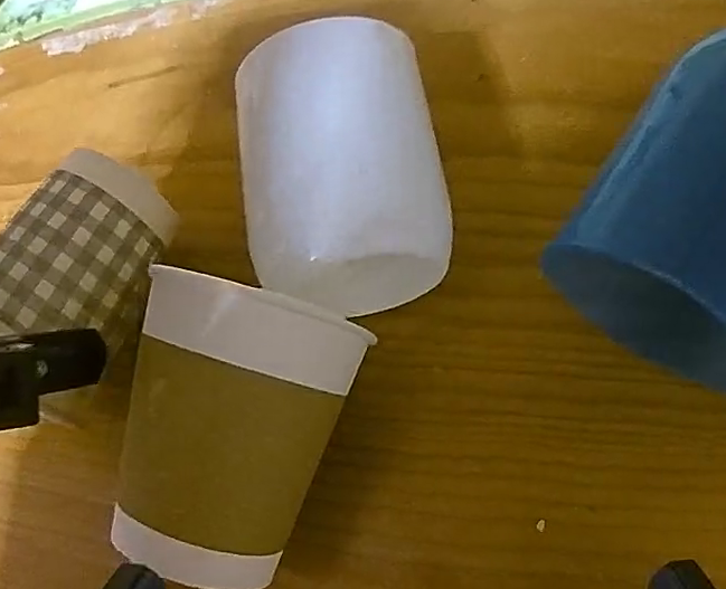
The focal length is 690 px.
What is the distance between the camera and the brown cup near (232, 434)?
[a] 35.4cm
[b] 4.3cm
[c] 8.6cm
[d] 17.5cm
Answer: [d]
I need to know which of the spot at pixel (218, 253) and the spot at pixel (569, 395) is farther from the camera.
[a] the spot at pixel (218, 253)
[b] the spot at pixel (569, 395)
Answer: [a]
Can you see whether the white cup near (338, 165) or the spot at pixel (15, 502) is farther from the camera?
[a] the white cup near (338, 165)
[b] the spot at pixel (15, 502)
Answer: [b]
